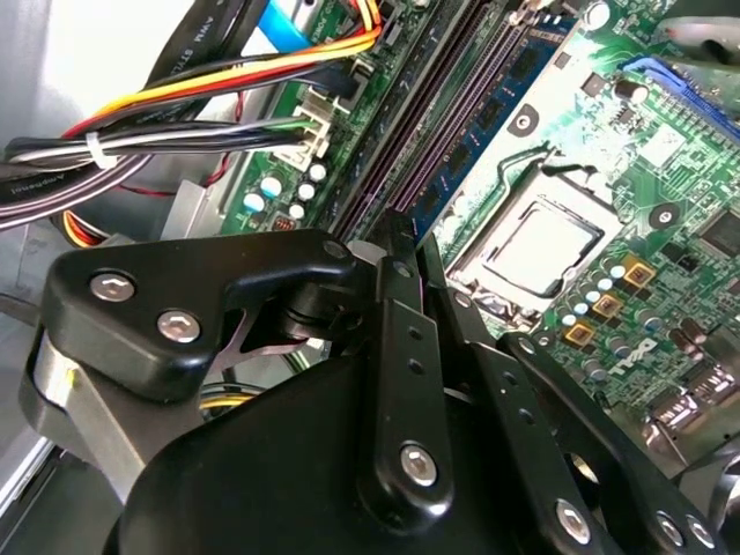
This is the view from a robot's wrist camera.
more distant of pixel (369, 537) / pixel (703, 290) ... Pixel (703, 290)
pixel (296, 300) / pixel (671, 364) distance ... 0.209 metres
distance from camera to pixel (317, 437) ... 0.071 metres
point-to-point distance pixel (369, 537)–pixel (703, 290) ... 0.210 metres
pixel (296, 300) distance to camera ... 0.110 metres
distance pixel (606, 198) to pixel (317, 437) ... 0.158 metres
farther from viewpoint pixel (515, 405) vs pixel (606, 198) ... Pixel (606, 198)
